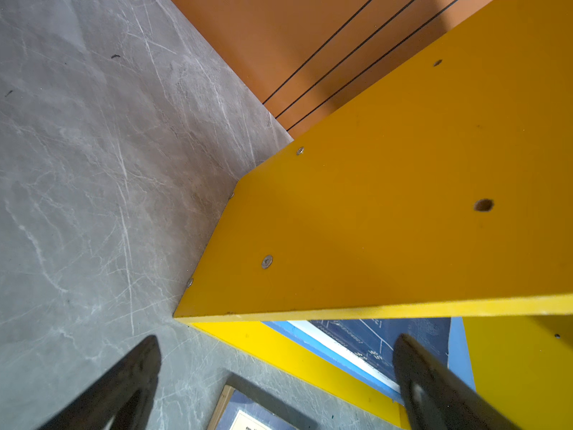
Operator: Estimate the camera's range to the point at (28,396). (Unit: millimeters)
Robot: 171
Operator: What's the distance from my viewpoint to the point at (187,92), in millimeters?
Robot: 345
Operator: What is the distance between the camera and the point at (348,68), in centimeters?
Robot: 41.2
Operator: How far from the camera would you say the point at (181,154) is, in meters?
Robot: 0.311
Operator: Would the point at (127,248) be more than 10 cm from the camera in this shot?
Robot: yes
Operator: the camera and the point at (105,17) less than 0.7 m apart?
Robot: yes
